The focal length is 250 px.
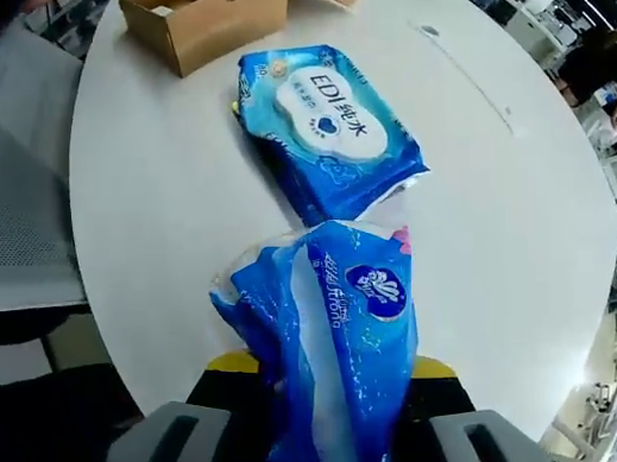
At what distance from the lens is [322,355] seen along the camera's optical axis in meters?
0.064

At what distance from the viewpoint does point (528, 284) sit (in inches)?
8.25

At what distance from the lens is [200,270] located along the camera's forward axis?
178 millimetres

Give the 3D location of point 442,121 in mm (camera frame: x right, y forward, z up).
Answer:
(157, 249, 133)

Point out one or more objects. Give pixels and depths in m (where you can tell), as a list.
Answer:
- open shoe box (208, 2)
- crinkled blue tissue pack (334, 358): 0.063 m
- white table (167, 202): 0.187 m

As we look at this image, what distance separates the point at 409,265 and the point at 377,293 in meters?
0.018

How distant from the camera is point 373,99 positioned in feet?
0.644

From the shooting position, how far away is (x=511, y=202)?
9.23 inches

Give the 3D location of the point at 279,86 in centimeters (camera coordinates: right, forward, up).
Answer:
(-2.6, 18.6, 12.1)

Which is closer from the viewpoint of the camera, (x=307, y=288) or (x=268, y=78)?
(x=307, y=288)

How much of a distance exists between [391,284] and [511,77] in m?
0.603

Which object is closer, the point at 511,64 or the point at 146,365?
the point at 146,365

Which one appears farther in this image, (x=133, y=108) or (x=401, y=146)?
(x=133, y=108)

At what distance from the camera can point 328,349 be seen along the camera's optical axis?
0.064 metres

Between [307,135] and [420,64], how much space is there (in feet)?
0.836

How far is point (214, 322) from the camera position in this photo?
0.169m

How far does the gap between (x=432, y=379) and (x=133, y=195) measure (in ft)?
0.806

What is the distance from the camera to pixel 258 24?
226mm
